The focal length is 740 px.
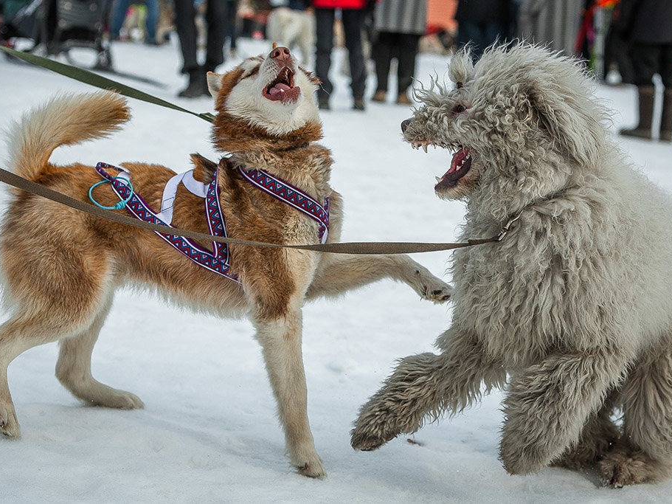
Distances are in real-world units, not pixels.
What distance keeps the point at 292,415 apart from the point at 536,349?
3.11ft

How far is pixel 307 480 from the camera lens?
2.74m

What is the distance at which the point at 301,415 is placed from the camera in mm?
2839

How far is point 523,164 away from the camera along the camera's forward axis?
2481 millimetres

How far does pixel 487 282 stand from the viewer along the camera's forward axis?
2653mm

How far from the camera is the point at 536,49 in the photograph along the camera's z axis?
8.89 feet

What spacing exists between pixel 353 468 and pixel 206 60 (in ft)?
21.1

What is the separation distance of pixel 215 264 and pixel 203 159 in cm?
51

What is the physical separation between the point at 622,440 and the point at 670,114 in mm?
7383

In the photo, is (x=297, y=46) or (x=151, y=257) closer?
(x=151, y=257)

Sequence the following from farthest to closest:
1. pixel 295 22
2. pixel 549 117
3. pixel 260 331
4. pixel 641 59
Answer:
1. pixel 295 22
2. pixel 641 59
3. pixel 260 331
4. pixel 549 117

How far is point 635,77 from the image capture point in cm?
893

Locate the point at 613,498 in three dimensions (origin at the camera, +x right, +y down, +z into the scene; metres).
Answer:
(1.02, 0.91, 2.70)

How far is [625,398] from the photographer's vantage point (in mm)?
2866

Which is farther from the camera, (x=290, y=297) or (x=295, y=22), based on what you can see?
(x=295, y=22)

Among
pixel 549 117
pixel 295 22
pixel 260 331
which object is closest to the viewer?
pixel 549 117

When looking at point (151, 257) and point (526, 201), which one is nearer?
point (526, 201)

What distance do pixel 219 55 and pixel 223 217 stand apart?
19.1 feet

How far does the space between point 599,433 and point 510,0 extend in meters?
6.73

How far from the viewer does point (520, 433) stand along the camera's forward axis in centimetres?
254

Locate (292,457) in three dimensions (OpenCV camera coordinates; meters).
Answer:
(-0.17, 0.78, 2.81)

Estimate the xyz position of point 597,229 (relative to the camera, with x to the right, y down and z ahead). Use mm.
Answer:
(887, -77, 2492)

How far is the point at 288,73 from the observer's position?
3.00 metres
